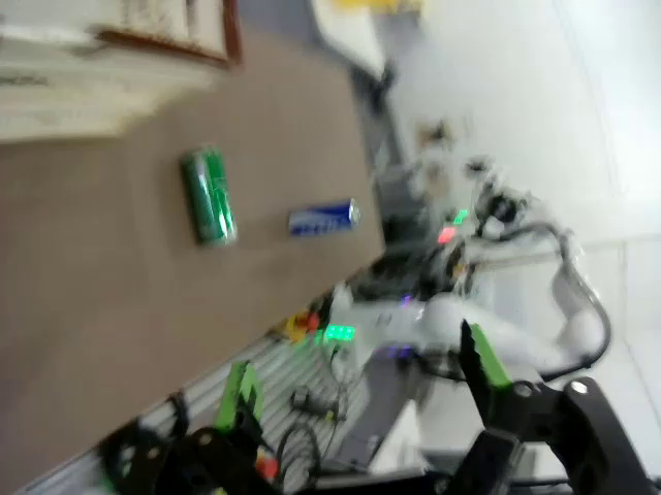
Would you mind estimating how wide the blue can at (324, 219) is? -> I'd put it at 5.1 centimeters.
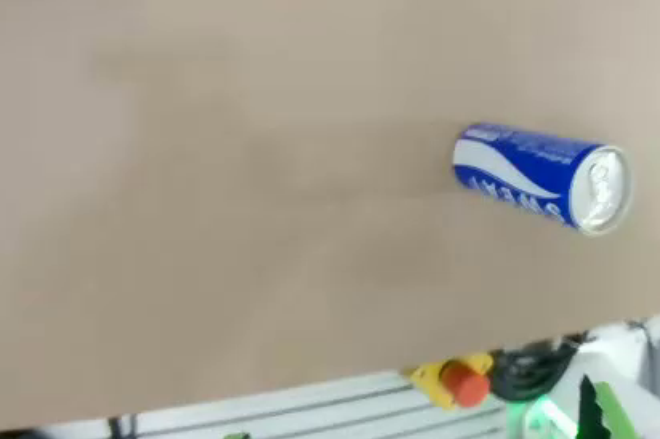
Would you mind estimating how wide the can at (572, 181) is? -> I'd put it at 4.8 centimeters.
